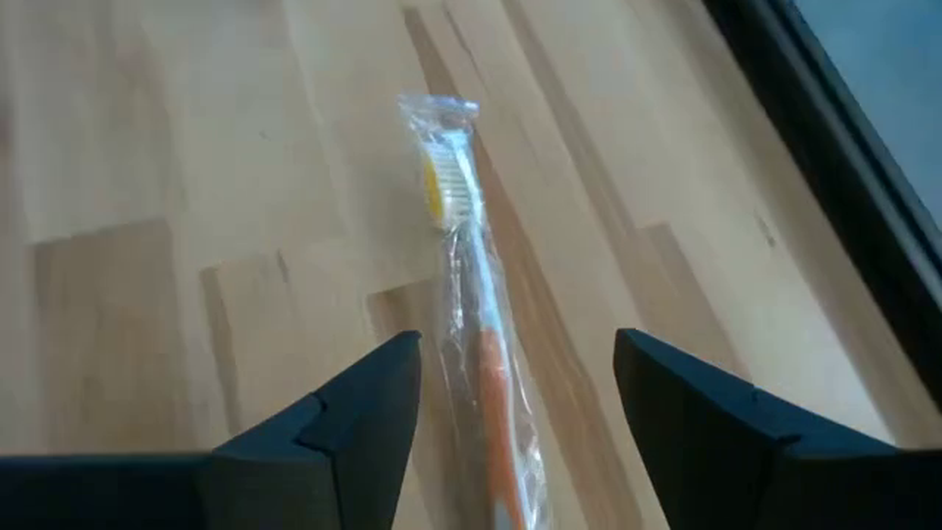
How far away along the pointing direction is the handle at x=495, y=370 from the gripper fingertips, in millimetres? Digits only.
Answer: 33
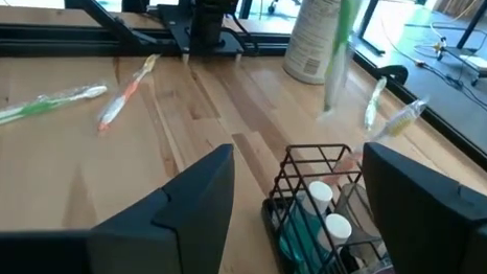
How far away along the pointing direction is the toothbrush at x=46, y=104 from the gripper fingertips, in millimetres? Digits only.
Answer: 298
